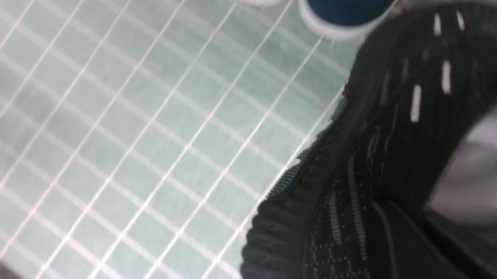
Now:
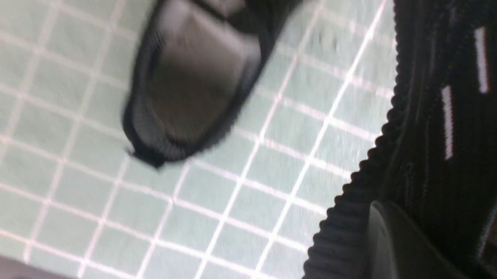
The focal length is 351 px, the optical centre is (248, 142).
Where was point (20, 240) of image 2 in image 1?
out of view
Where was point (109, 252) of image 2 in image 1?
out of view
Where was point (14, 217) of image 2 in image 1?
out of view
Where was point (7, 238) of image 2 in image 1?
out of view
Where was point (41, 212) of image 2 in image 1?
out of view
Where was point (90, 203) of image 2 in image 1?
out of view
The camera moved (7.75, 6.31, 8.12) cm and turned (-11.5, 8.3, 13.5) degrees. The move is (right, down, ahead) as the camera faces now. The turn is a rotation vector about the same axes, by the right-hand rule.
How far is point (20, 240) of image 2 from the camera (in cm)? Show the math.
In image 1: out of view, so can't triangulate
Depth ≈ 31.6 cm
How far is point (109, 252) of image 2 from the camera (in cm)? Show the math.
In image 1: out of view, so can't triangulate
Depth ≈ 32.1 cm
